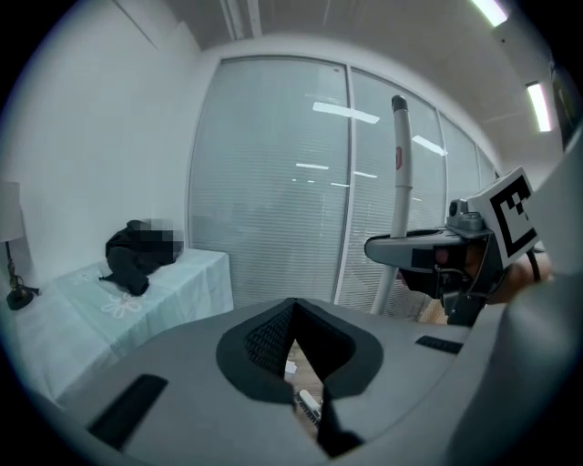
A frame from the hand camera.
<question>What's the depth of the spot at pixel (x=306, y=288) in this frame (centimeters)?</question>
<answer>~90.8 cm</answer>
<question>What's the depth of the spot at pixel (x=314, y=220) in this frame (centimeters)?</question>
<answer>~84.4 cm</answer>
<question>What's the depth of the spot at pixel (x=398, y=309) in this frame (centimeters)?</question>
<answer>~101.3 cm</answer>
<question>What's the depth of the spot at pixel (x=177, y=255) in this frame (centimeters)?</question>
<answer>~59.2 cm</answer>
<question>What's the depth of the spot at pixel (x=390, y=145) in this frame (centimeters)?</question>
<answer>~78.5 cm</answer>
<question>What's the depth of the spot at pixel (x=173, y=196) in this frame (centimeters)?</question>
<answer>~72.4 cm</answer>
